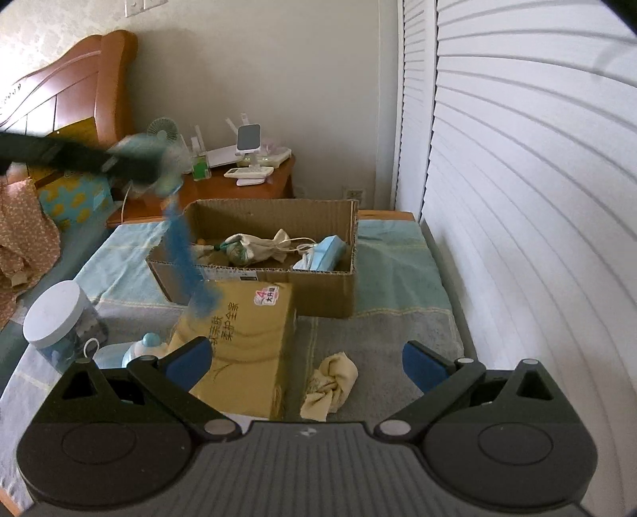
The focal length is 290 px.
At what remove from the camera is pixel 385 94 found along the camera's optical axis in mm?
767

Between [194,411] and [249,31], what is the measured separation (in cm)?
100.3

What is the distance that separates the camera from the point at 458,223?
1.086 feet

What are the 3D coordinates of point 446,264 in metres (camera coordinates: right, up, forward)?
(0.187, 0.012, 0.375)

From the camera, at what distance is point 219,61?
738 millimetres

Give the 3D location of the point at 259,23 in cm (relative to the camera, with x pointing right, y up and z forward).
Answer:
(-15.1, 76.3, 65.5)

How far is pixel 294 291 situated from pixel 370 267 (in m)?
0.13

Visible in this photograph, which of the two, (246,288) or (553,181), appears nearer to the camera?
(553,181)

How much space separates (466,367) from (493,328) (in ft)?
0.65

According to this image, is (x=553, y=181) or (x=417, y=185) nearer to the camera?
(x=553, y=181)

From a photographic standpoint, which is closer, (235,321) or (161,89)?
(235,321)

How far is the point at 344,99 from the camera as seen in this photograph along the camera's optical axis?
80.9 cm

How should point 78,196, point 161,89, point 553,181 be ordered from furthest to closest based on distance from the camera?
point 161,89 > point 78,196 > point 553,181

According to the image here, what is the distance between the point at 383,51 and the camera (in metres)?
0.68

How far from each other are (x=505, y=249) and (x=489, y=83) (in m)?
0.16

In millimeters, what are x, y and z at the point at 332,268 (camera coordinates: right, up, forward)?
(25, 6, 318)

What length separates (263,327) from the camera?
22.9cm

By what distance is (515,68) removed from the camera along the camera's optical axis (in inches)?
6.07

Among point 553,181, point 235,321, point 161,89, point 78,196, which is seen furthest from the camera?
point 161,89

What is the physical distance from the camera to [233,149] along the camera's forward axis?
2.831ft

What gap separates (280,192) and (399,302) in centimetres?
53.0

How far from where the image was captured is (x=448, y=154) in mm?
349

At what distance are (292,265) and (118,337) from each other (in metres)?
0.24
